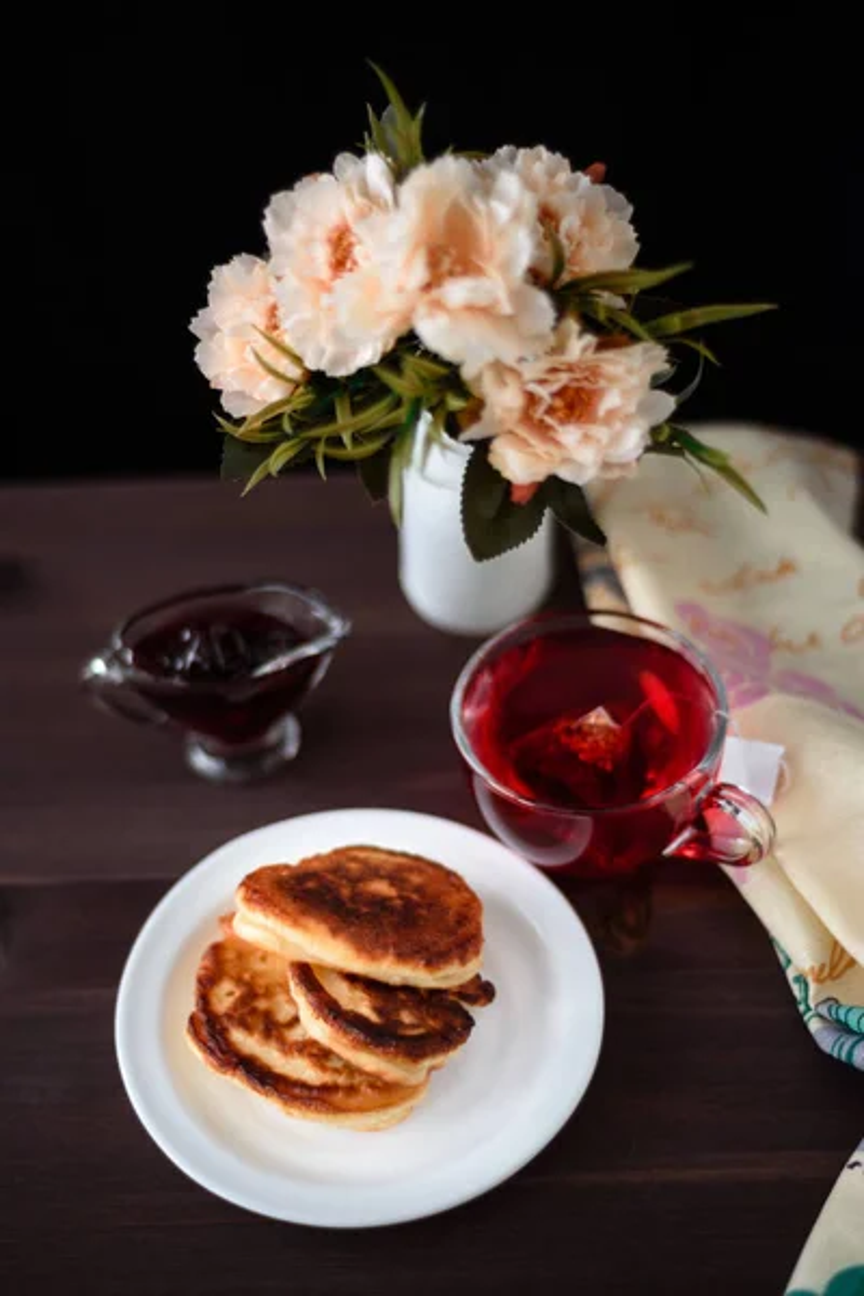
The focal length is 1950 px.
[request] Can you measure the white plate at pixel (459, 1100) to the plate rim at pixel (392, 1212), in m?
[reply] 0.060m.
[request] I'm curious how wide the white ceramic vase is. [m]
[reply] 0.078m.
[request] Guess how far the glass teacup at pixel (603, 748) is from the lens. [m]
[reply] 0.836m.
[request] camera to the white plate distance pls
[m]
[reply] 0.765m.
[request] For my lab report, what is the width of the white plate, in m?
[reply] 0.189m.
[request] Camera-wise, the plate rim or the white ceramic vase, which is closer?
[reply] The plate rim.
